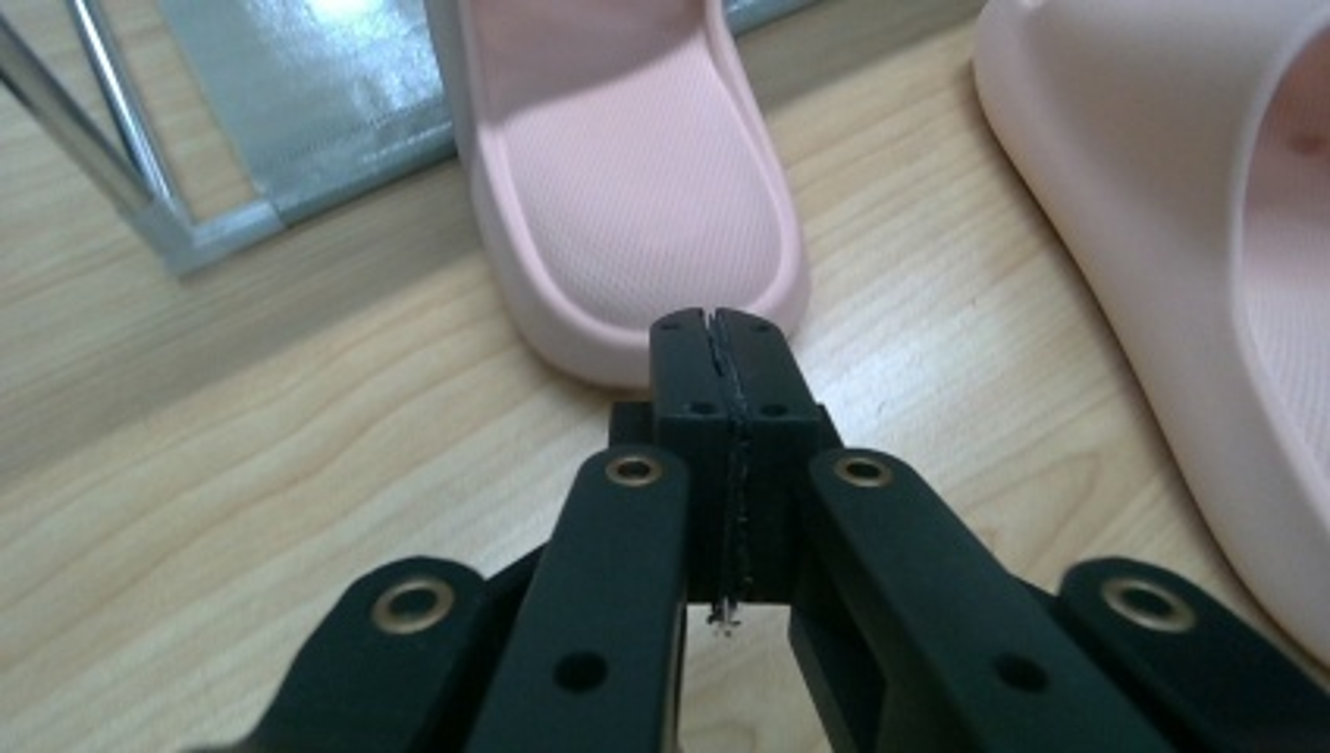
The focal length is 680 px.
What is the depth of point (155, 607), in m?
0.158
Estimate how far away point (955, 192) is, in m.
0.230
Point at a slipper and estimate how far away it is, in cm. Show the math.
Pixel: (628, 192)
Endpoints: (475, 211), (760, 126)
Size in pixels = sqrt((760 - 475)^2 + (211 - 126)^2) = 297 px
Actual size: about 8.6 cm
Depth = focal length * actual size / size in pixels = 680 * 8.6 / 297 = 19.7 cm
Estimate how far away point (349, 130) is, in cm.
23.7
